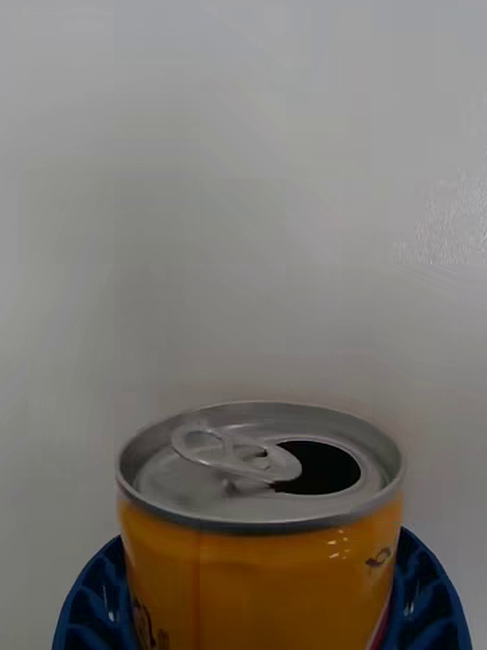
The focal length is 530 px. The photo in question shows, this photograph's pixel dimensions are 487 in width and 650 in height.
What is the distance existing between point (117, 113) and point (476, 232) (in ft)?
0.290

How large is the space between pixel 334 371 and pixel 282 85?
0.067 metres

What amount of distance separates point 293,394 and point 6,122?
10.0 cm

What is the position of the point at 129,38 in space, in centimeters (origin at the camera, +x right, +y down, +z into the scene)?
(-2.7, -6.7, 12.7)

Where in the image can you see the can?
(258, 578)

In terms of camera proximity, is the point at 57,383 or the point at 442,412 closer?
the point at 442,412

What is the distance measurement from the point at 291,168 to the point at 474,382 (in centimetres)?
6.4

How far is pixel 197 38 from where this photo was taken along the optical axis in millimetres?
123

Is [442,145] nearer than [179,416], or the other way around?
[442,145]

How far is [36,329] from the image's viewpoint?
143 millimetres

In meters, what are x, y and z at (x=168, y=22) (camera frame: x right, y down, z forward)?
(-0.017, -0.070, 0.124)

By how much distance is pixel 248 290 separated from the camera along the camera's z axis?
0.128 m

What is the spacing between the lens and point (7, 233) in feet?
0.464

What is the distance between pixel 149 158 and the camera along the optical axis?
5.09 inches

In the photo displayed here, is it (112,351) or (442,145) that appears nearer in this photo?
(442,145)

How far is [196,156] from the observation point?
12.7 centimetres

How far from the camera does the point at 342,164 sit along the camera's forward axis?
0.119 metres

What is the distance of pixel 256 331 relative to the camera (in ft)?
0.422
